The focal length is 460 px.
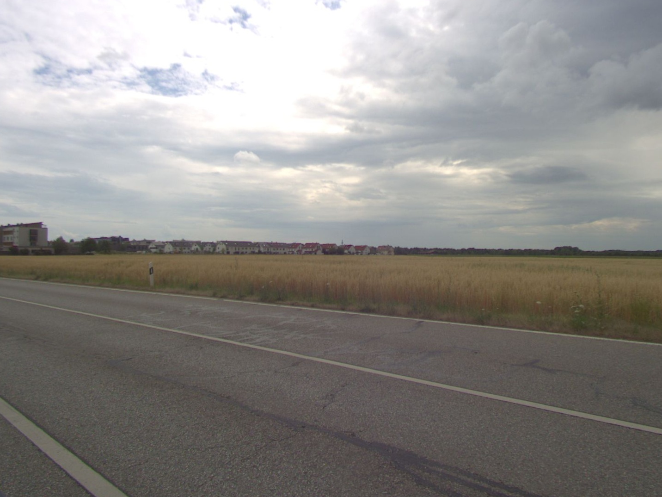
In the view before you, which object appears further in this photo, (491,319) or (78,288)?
(78,288)

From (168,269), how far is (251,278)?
6.45 metres

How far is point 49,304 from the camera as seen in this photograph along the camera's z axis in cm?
1326

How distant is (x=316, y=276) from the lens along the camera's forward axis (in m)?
14.8

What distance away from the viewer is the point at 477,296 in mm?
10760

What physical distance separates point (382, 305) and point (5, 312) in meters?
9.33

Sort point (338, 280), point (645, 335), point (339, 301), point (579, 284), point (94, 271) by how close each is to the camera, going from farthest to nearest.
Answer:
point (94, 271) > point (338, 280) > point (339, 301) > point (579, 284) > point (645, 335)

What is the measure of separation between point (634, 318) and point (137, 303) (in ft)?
40.1

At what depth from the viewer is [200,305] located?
39.9 feet

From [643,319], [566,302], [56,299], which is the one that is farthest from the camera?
[56,299]

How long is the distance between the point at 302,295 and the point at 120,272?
527 inches

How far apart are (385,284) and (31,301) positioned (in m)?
10.9

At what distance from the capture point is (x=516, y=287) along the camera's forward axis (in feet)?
35.7

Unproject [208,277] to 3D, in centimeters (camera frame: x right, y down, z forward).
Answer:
(-471, 110, 1780)

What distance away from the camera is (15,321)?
9.95 m

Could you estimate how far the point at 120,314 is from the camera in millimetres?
10786

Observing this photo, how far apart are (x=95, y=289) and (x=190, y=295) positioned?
236 inches

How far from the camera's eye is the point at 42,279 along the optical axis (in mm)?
24398

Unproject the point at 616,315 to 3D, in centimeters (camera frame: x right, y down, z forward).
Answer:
(551, 126, 889)

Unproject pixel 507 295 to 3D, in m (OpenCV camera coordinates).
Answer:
(4.00, 1.03, 10.44)

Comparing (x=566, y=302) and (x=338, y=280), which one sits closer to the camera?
(x=566, y=302)

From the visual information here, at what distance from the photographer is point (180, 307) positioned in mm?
11926

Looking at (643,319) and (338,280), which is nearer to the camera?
(643,319)
